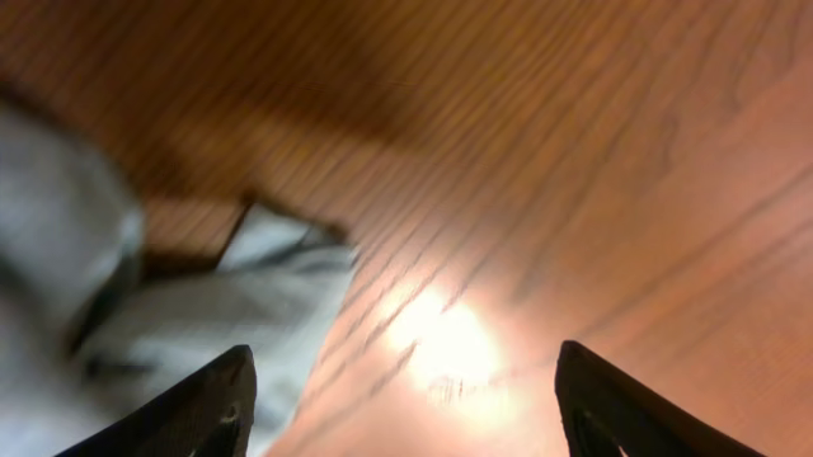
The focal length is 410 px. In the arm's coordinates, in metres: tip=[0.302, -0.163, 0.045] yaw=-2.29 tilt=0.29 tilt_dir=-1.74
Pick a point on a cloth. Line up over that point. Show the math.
Cloth: pixel (147, 330)
Spot straight below the gripper: (363, 280)
Gap right in the picture ≈ -0.067 m
Gap up in the picture ≈ -0.004 m
Picture right, in the arm's axes = (cos(yaw), sin(yaw)) = (cos(-2.29), sin(-2.29)) = (-0.659, -0.752)
Picture up, in the arm's axes = (-sin(yaw), cos(yaw)) = (0.752, -0.659)
Move = gap right × picture right + gap up × picture up = -0.067 × (-0.659, -0.752) + (-0.004) × (0.752, -0.659) = (0.041, 0.053) m
New position = tip + move = (0.302, -0.163) + (0.041, 0.053) = (0.343, -0.110) m
Length of the move = √(0.041² + 0.053²) = 0.067 m
Lined up already (within 0.02 m)? 0.067 ≥ 0.02, so no
